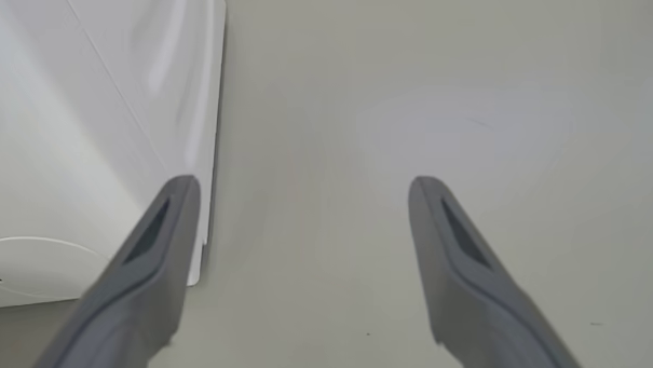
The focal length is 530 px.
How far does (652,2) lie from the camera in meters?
0.574

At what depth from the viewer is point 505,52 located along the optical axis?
567 mm

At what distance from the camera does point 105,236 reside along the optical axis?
374 millimetres

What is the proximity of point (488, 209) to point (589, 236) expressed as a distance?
0.258ft

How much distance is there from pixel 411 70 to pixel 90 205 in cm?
36.6

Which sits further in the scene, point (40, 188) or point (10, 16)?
point (40, 188)

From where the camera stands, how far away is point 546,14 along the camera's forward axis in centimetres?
58.9

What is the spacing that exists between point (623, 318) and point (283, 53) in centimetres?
41.8

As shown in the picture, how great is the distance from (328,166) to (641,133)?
28.3cm

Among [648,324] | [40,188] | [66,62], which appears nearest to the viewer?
[66,62]

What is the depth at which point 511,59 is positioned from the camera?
558 mm

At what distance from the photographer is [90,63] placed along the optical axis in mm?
290

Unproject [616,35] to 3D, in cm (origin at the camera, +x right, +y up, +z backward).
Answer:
(30.7, 15.7, -55.7)

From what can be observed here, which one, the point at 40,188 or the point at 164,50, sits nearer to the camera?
the point at 40,188

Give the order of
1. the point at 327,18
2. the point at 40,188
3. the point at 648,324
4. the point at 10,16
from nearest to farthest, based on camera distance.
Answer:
the point at 10,16 → the point at 40,188 → the point at 648,324 → the point at 327,18

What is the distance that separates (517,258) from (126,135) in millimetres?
314

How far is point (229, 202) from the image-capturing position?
511 millimetres

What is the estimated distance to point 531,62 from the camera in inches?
21.76

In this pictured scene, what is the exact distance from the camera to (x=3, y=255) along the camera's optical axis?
387 mm

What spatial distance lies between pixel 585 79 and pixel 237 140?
1.166 feet

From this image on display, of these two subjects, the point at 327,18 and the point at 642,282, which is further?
the point at 327,18

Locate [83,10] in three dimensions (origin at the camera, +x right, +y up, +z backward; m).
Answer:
(-0.139, 0.099, -0.284)

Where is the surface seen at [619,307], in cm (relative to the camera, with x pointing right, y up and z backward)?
(21.3, -8.8, -41.4)
